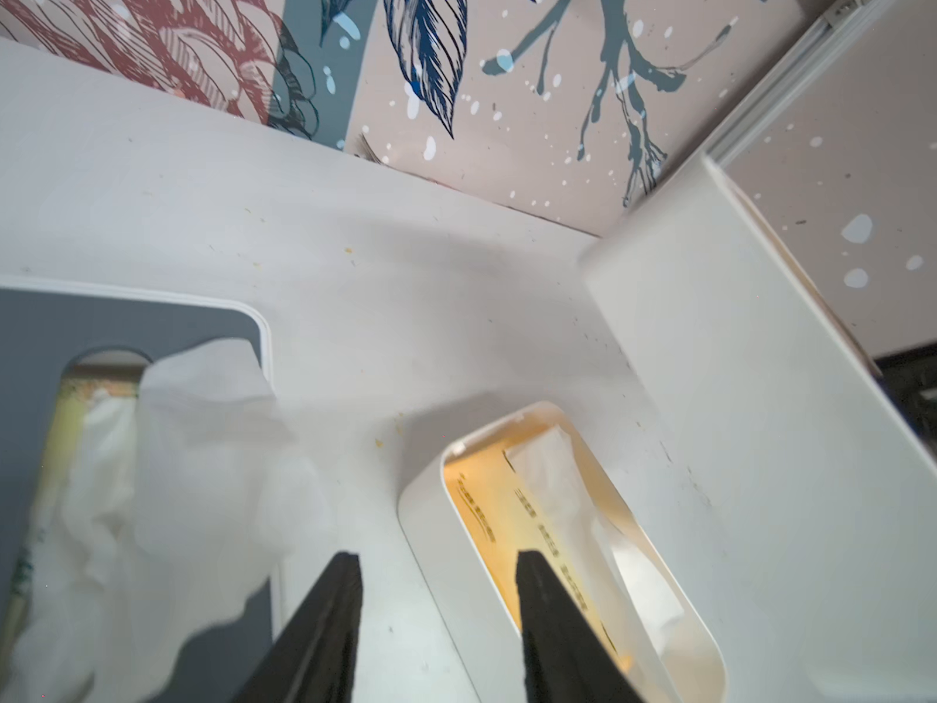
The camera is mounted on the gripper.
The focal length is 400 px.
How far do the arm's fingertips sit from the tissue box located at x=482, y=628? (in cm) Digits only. 14.1
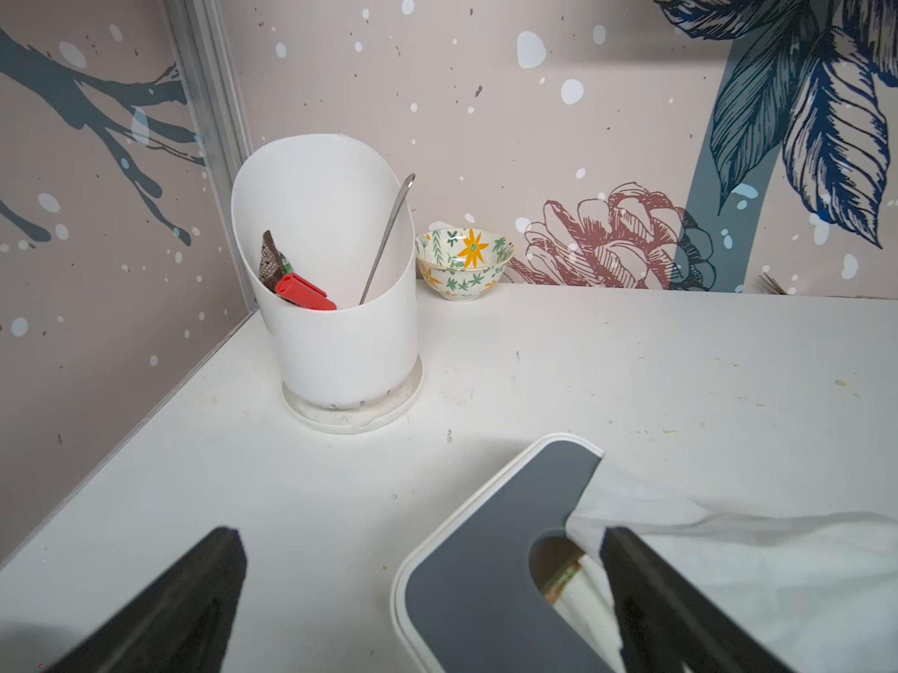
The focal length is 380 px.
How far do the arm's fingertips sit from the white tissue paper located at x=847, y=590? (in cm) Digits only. 13.5
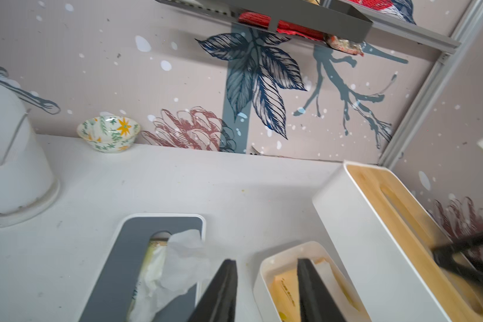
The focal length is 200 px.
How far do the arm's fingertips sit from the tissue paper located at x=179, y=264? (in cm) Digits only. 19.8
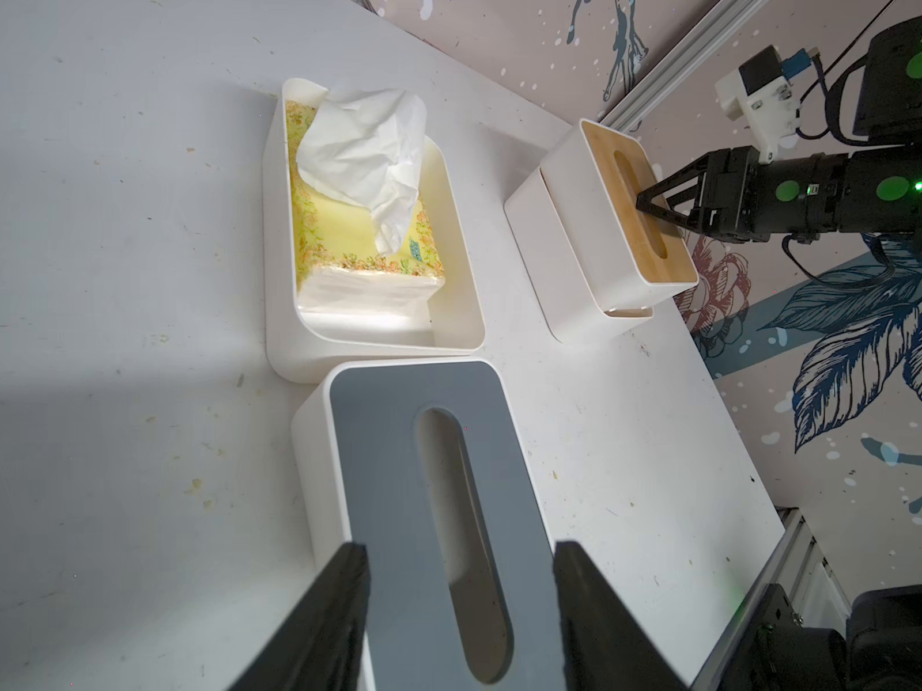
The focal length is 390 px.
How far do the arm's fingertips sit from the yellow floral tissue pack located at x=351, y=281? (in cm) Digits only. 17.6
